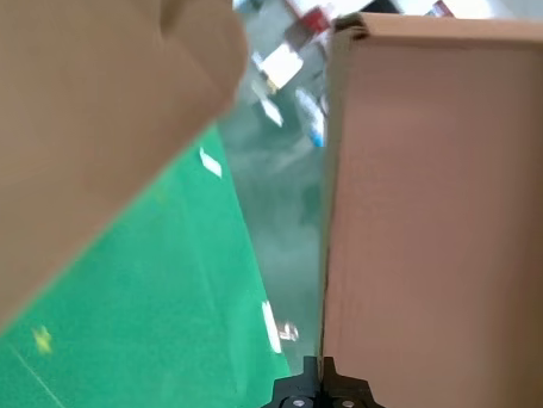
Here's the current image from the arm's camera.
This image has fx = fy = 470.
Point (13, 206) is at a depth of 27.4cm.
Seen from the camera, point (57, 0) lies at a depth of 21.8cm.
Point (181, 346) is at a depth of 52.0cm.
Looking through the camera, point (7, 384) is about 34.6cm away.
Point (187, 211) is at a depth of 68.9cm.
